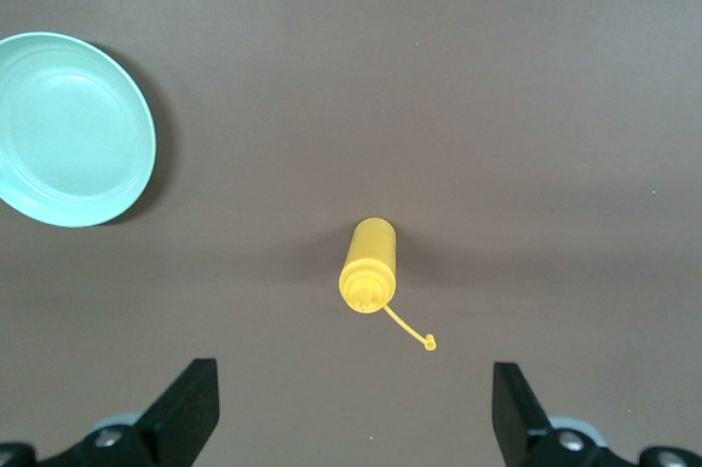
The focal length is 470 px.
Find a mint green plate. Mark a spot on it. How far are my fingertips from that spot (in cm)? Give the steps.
Where the fingertips would meet: pixel (359, 372), depth ≈ 16.4 cm
Mint green plate: pixel (76, 121), depth ≈ 49.1 cm
Ahead = object depth - fingertip depth = 49.1 - 16.4 = 32.7 cm
Right of the fingertips ≈ -32.1 cm
Down from the fingertips ≈ -14.5 cm
Straight-line distance = √(ahead² + right² + down²) = √(32.7² + (-32.1)² + (-14.5)²) = 48.1 cm
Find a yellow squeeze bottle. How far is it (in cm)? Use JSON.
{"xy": [367, 278], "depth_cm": 37.4}
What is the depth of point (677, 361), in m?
0.562
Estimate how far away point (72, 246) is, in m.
0.533
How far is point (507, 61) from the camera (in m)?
0.475
